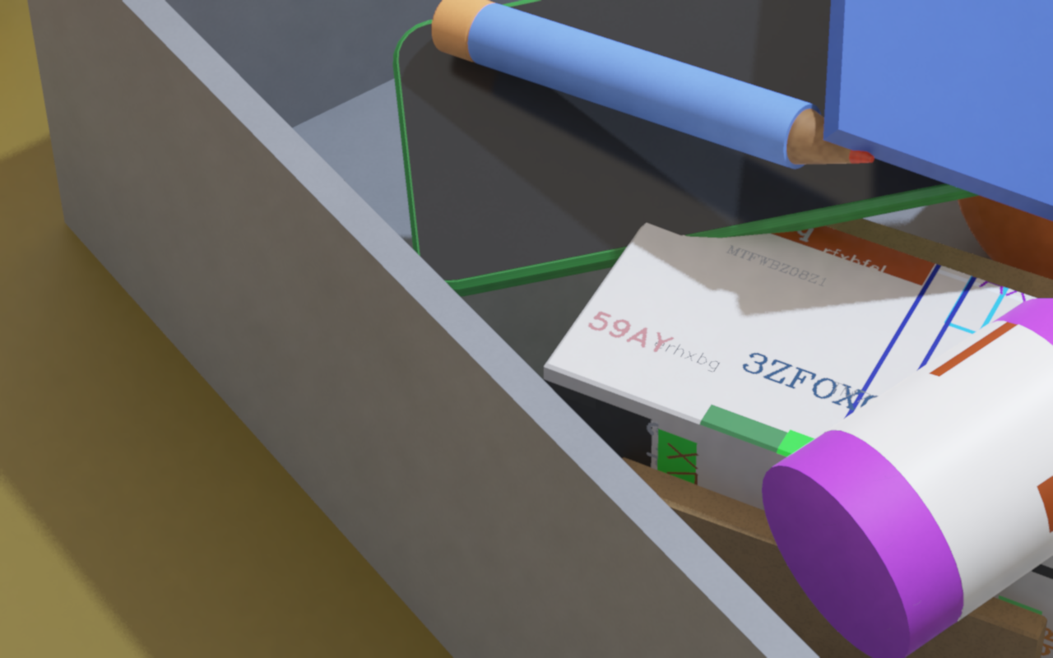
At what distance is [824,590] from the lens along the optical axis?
69.3cm

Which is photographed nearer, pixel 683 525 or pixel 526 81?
pixel 683 525

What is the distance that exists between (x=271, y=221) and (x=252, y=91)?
31 mm

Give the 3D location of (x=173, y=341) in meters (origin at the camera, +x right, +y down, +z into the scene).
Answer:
(-0.095, 0.003, 0.845)

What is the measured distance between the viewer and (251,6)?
2.823ft

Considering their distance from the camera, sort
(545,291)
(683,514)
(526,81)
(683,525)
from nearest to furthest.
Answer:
(683,525) < (683,514) < (526,81) < (545,291)

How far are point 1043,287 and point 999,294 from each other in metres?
0.037

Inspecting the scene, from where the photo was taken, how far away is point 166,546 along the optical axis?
0.798 metres

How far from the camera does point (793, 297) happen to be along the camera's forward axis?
2.501ft

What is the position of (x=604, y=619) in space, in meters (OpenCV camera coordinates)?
(0.017, 0.063, 0.681)

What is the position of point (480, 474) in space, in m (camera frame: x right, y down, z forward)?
(-0.010, 0.033, 0.704)

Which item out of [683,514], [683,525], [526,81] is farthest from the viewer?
[526,81]

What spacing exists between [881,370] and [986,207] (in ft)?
0.309

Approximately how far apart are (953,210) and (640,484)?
9.85 inches

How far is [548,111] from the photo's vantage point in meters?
0.798

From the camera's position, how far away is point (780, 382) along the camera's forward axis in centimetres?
74.3

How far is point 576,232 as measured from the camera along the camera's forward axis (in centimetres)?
78.4

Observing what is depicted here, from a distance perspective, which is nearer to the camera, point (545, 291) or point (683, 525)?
point (683, 525)

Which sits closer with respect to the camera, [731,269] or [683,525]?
[683,525]

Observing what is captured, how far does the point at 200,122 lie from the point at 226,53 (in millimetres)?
116

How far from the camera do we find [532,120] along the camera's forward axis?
79.8cm

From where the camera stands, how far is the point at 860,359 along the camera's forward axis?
0.748 metres

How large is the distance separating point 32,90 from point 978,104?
304 millimetres
